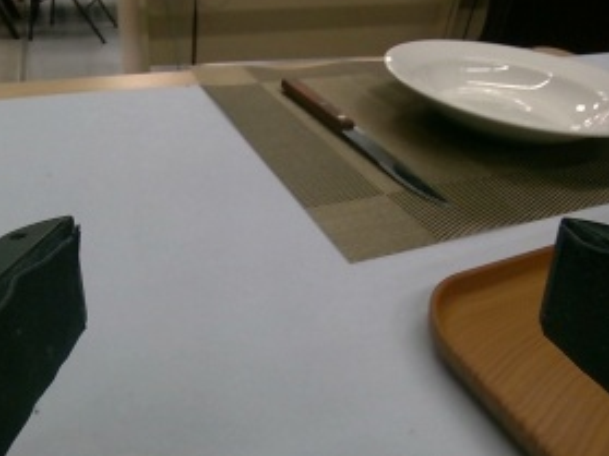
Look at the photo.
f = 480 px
(1) How do the mat seen at [498, 182] and the spot at [579, 273] compare, which is closer to the camera?
Solution: spot at [579, 273]
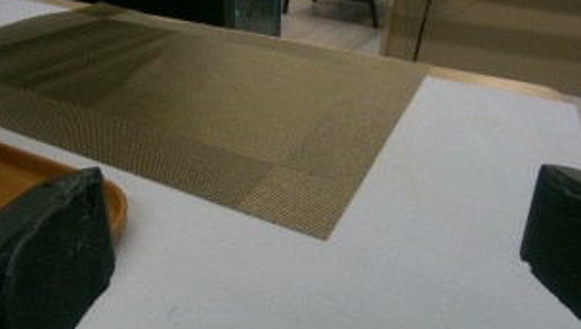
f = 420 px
(2) How do the spot at [90, 234] and the placemat seen at [169, 104] compare, which is closer to the camera?
Solution: spot at [90, 234]
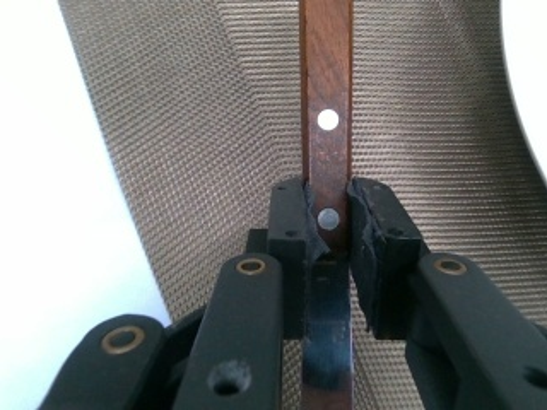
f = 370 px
(3) How do the knife seen at [327, 110] and the spot at [195, 29] compare, which is closer to the camera?
Solution: knife seen at [327, 110]
